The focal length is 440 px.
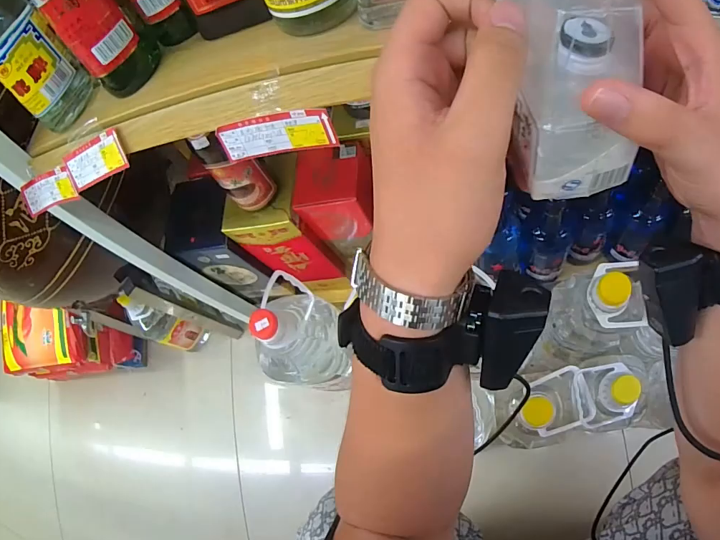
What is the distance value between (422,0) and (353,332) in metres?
0.161

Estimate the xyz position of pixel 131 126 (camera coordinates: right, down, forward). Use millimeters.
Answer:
(-200, -112, 323)

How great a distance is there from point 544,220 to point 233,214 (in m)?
0.432

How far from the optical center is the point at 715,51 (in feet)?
0.405

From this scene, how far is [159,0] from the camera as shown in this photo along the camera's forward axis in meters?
0.291

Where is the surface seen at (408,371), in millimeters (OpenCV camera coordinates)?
(22, 49, 209)

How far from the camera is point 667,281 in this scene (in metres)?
0.190

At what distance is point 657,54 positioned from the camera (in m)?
0.160

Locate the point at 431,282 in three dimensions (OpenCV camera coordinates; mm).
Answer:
(30, 6, 185)

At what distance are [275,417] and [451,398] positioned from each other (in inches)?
27.87

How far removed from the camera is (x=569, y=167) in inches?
6.46

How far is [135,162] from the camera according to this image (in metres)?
0.677

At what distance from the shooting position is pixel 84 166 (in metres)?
0.358

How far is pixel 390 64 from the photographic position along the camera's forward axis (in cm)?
16.9

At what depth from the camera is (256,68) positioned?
287mm
